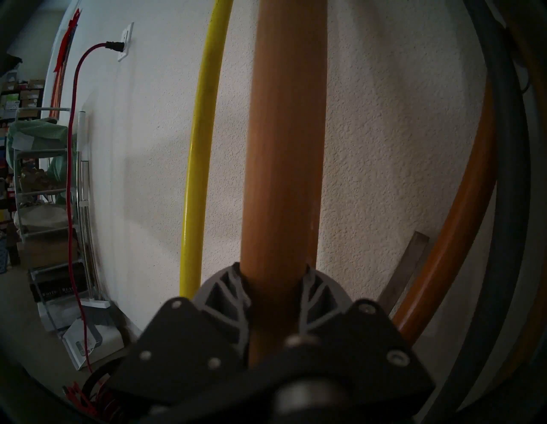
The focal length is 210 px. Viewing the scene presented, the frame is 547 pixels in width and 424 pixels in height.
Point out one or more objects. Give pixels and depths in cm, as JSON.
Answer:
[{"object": "thick plain wooden stick", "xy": [284, 147], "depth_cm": 8.6}]

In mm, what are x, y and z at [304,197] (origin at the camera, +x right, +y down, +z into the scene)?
(15, -4, 89)

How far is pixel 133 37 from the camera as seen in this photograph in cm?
48.4

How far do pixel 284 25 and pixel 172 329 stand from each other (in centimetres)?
13.7

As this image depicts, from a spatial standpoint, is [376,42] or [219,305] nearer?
[219,305]

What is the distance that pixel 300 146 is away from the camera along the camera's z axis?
3.46 inches

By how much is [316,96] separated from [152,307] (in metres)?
0.737

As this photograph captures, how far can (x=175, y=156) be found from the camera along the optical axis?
431 millimetres

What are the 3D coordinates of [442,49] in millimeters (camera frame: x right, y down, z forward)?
(198, -182, 181)

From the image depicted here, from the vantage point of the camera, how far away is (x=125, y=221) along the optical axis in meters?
0.607

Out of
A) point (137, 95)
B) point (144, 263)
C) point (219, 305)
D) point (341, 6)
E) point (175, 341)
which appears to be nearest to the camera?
point (175, 341)

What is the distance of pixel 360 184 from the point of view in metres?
0.256

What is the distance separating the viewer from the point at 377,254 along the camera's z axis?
10.09 inches

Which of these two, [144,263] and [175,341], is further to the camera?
[144,263]

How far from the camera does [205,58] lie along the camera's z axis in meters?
0.213

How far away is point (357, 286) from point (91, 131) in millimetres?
1005

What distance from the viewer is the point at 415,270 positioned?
21.6cm

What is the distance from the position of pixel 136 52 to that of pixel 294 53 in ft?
2.127
